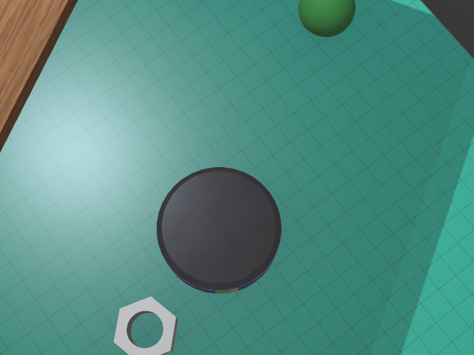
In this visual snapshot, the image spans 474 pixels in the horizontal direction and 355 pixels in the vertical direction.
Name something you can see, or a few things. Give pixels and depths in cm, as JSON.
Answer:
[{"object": "can", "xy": [218, 230], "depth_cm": 47.0}]

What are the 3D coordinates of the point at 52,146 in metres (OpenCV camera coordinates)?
(-0.137, -0.023, 0.521)

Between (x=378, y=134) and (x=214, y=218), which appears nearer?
(x=214, y=218)

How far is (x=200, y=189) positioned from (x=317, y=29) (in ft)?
0.497

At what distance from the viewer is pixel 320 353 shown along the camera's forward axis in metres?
0.484

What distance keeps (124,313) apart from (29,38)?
8.65 inches

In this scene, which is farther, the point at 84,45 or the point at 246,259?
the point at 84,45

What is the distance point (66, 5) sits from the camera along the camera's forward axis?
0.534 m

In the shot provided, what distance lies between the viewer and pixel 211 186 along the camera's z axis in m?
0.477

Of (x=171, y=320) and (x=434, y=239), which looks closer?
(x=171, y=320)

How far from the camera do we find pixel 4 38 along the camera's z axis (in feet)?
1.725

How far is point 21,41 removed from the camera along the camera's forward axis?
0.525 meters

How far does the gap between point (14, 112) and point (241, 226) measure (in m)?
0.192

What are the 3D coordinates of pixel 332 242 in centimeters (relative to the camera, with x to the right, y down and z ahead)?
(6.9, 4.7, 50.3)

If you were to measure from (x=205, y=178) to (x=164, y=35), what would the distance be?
0.134 meters

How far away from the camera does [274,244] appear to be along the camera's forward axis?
46.8 centimetres

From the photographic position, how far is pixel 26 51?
0.523m

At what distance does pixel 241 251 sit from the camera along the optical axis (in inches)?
18.35
